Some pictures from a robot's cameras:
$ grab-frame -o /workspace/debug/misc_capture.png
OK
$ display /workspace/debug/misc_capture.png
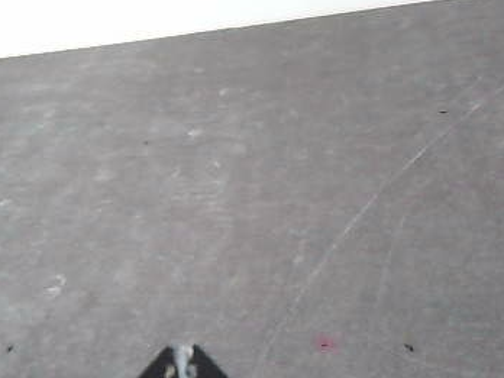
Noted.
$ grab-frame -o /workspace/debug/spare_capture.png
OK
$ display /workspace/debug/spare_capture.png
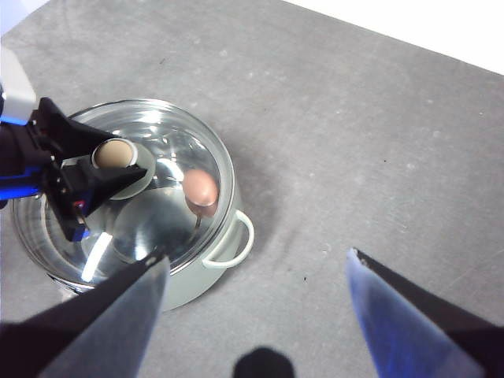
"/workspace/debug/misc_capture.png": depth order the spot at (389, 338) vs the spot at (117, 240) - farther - the spot at (117, 240)
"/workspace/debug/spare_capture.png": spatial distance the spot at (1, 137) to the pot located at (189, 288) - 23.9 centimeters
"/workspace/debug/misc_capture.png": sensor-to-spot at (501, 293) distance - 31.7 centimeters
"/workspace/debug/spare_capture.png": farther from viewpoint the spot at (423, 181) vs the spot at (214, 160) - the spot at (423, 181)
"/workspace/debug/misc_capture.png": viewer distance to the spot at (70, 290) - 35.7 centimeters
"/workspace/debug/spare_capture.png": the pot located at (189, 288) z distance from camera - 41.3 centimeters
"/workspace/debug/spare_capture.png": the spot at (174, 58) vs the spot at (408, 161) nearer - the spot at (408, 161)
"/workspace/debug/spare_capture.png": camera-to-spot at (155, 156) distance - 48.2 centimeters
